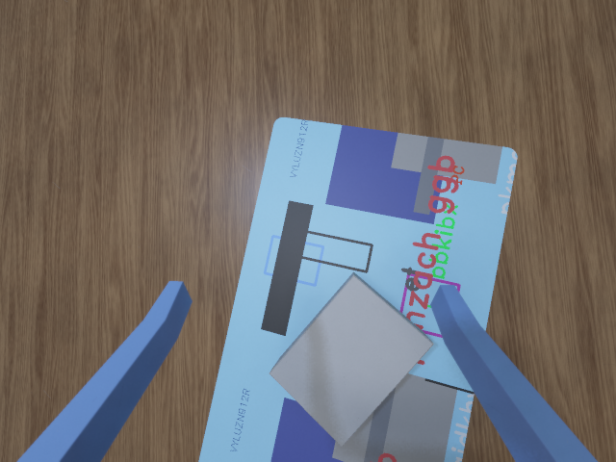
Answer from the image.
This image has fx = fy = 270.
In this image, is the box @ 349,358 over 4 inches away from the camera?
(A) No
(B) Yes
(B) Yes
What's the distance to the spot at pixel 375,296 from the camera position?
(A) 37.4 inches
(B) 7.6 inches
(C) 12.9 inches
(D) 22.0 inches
(B) 7.6 inches
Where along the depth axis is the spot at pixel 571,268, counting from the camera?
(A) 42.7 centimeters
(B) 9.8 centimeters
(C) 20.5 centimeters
(C) 20.5 centimeters
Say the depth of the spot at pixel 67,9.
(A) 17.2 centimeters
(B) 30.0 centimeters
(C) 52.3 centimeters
(B) 30.0 centimeters
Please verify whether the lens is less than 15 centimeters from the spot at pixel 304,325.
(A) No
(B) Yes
(A) No
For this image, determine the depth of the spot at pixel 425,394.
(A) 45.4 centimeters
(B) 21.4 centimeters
(B) 21.4 centimeters
